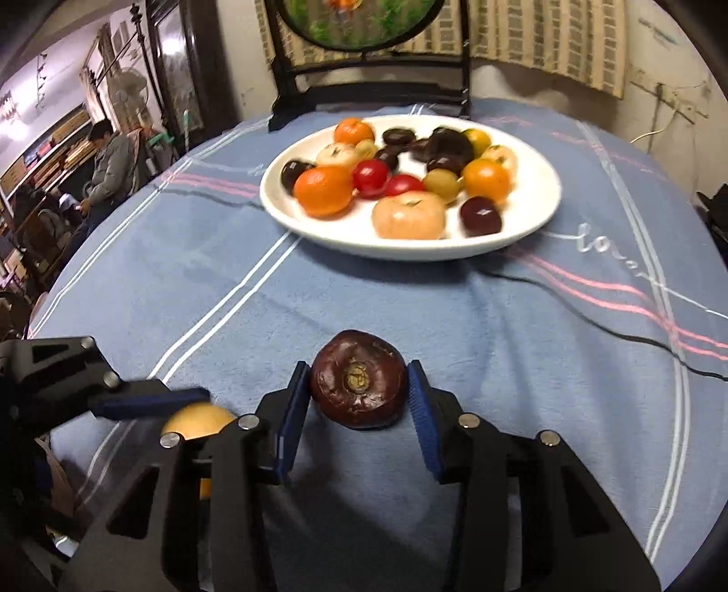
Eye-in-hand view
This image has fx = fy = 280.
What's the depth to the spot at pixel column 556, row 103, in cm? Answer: 61.6 cm.
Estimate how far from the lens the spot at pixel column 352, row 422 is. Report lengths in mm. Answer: 106 mm.
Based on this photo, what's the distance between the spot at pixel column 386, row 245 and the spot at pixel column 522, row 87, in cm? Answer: 103.5 cm.
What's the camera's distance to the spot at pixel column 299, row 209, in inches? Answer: 8.4 in.
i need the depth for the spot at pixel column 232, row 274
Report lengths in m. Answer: 0.189 m.
